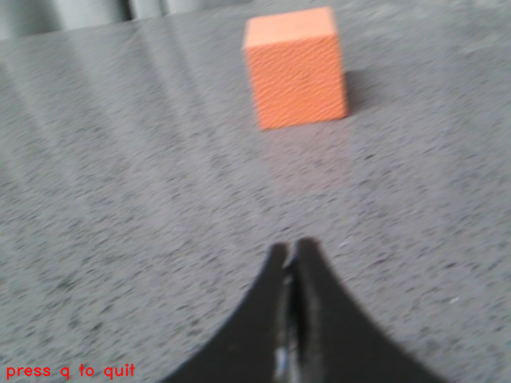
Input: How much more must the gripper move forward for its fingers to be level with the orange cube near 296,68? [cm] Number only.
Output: 19.2
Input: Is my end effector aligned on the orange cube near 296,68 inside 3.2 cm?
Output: Yes
